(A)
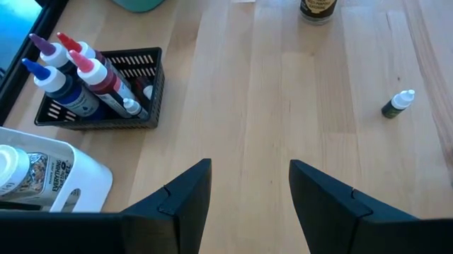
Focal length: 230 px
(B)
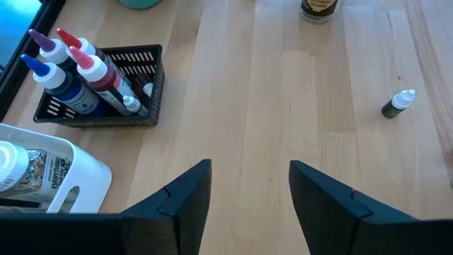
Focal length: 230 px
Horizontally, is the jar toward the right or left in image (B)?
Left.
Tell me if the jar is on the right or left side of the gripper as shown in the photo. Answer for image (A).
Left.
